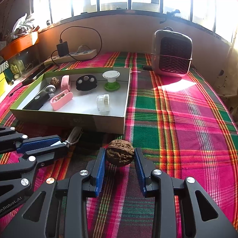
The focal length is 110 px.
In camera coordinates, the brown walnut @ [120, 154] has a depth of 10.7 centimeters.
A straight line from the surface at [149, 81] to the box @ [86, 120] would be 19.4 centimeters long.
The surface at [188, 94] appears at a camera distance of 22.8 centimeters.
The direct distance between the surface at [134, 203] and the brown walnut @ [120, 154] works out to 5.9 centimeters.
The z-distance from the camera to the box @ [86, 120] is 14.0 centimeters.
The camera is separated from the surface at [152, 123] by 16.9 centimeters.
